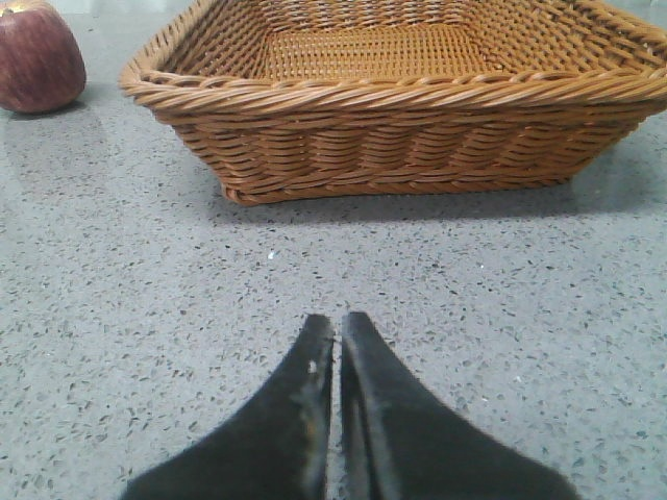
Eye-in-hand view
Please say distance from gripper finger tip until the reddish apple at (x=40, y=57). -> 31.1cm.
